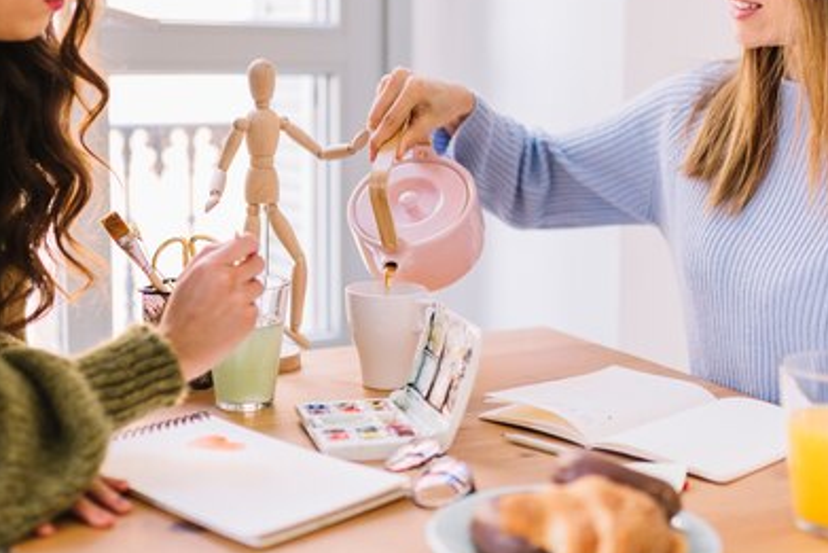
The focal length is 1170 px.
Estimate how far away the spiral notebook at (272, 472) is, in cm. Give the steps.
Edges: (116, 434), (360, 514)
Actual size ≈ 19.9 cm
Apparent size = √((360 - 116)² + (514 - 434)²) = 257 px
Depth = focal length · actual size / apparent size = 1170 · 19.9 / 257 = 90.6 cm
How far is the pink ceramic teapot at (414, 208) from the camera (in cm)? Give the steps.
Edges: (430, 149), (430, 291)
Actual size ≈ 15.6 cm
Apparent size = 291 - 149 = 142 px
Depth = focal length · actual size / apparent size = 1170 · 15.6 / 142 = 128.5 cm
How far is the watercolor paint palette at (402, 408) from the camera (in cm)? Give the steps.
Edges: (320, 452), (479, 329)
Actual size ≈ 18.1 cm
Apparent size = √((479 - 320)² + (452 - 329)²) = 201 px
Depth = focal length · actual size / apparent size = 1170 · 18.1 / 201 = 105.4 cm
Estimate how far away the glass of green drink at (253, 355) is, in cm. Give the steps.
Edges: (264, 275), (237, 413)
Actual size ≈ 13.5 cm
Apparent size = √((264 - 237)² + (413 - 275)²) = 141 px
Depth = focal length · actual size / apparent size = 1170 · 13.5 / 141 = 112.0 cm
